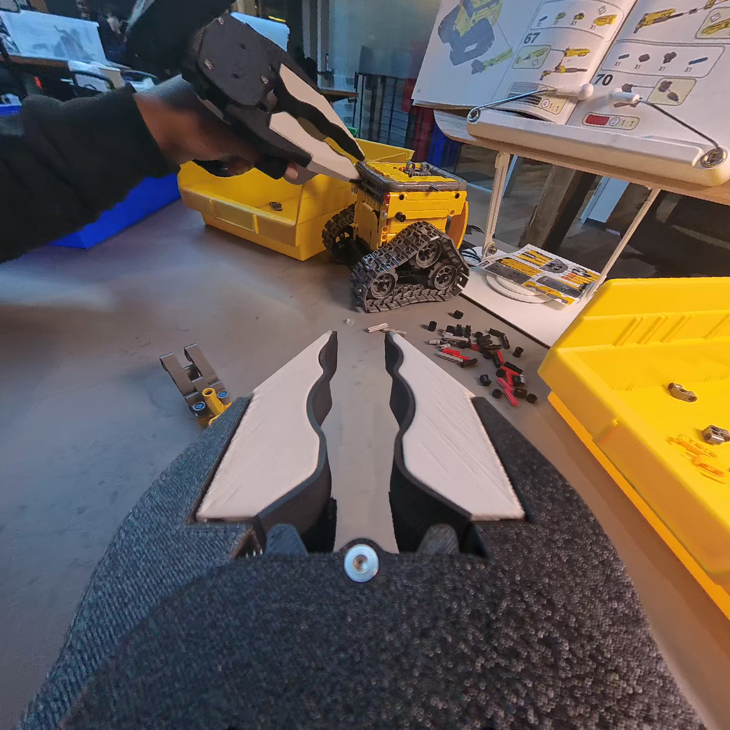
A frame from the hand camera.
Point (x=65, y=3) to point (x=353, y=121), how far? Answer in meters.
That's roughly 3.716 meters.
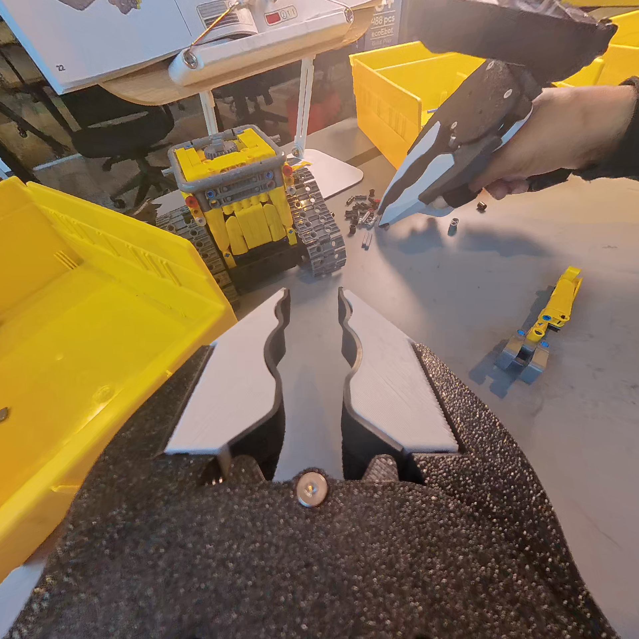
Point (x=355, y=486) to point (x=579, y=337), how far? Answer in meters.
That's roughly 0.256 meters.
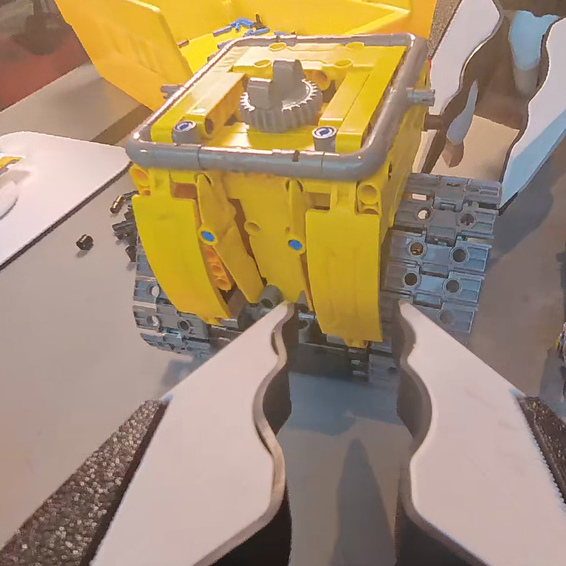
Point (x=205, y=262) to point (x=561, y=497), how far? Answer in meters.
That's roughly 0.138 meters.
